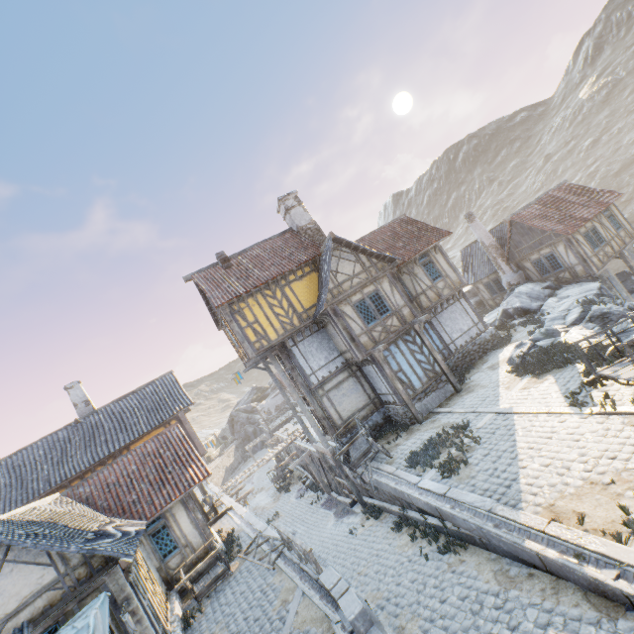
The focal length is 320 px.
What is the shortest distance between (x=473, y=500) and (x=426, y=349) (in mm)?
8888

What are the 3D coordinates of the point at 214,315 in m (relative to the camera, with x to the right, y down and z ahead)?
(-6.29, -0.09, 19.45)

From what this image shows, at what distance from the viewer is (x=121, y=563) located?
884 centimetres

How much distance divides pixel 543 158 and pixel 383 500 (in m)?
92.2

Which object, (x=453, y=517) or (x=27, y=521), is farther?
(x=27, y=521)

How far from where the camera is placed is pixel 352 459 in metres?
14.4

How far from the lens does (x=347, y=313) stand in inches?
617

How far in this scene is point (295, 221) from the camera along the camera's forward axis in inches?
781

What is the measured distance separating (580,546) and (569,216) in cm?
2257

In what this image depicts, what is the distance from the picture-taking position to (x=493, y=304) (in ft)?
91.7

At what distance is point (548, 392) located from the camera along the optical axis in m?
10.9

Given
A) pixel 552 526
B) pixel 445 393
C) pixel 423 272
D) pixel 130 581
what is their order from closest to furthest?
pixel 552 526
pixel 130 581
pixel 445 393
pixel 423 272

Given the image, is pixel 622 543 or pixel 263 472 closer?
pixel 622 543

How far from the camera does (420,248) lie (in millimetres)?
18453

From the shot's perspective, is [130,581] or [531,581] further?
[130,581]

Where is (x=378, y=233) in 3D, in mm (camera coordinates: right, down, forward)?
(4004, -5413, 20500)

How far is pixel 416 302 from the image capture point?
17859 millimetres

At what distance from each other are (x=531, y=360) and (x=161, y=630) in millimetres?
16303

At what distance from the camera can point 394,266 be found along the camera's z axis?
1659 cm

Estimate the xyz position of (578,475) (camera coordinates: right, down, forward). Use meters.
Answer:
(5.84, 3.54, 7.09)

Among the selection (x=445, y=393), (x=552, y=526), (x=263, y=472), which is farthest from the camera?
(x=263, y=472)

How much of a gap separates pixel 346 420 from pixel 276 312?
6709 mm

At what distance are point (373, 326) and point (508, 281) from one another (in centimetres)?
1467
